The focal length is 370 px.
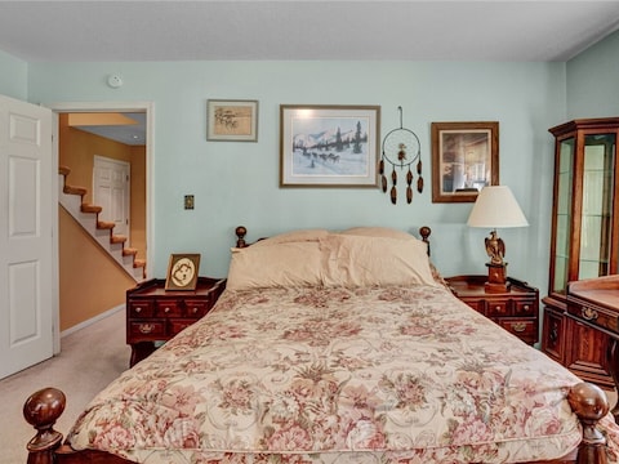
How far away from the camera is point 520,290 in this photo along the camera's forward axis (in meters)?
2.63

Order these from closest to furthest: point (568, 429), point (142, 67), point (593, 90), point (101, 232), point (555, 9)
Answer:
point (568, 429)
point (555, 9)
point (593, 90)
point (142, 67)
point (101, 232)

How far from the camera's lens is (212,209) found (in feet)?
10.6

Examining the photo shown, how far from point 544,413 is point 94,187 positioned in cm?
546

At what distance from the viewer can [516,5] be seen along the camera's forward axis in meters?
2.23

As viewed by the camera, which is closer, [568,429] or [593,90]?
[568,429]

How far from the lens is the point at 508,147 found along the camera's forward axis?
3035 millimetres

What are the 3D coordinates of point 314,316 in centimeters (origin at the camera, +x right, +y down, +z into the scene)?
(3, 41, 179)

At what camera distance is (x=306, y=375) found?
1159mm

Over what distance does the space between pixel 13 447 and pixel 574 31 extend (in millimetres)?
4348

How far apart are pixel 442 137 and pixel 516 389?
2.42 metres

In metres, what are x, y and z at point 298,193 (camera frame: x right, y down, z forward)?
(-0.08, -0.32, 3.17)

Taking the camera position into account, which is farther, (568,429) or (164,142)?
(164,142)

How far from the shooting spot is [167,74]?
324 centimetres

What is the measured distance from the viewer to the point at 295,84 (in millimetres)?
3154

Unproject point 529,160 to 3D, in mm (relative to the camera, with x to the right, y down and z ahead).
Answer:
(1890, -613, 3024)

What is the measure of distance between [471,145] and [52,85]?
3586 mm

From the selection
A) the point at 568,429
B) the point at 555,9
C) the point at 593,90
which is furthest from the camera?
the point at 593,90

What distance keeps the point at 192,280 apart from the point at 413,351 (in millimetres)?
2054

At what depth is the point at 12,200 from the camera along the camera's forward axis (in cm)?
299

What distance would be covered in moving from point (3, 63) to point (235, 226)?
221 centimetres

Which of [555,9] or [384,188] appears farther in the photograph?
[384,188]

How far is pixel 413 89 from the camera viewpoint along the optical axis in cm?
309
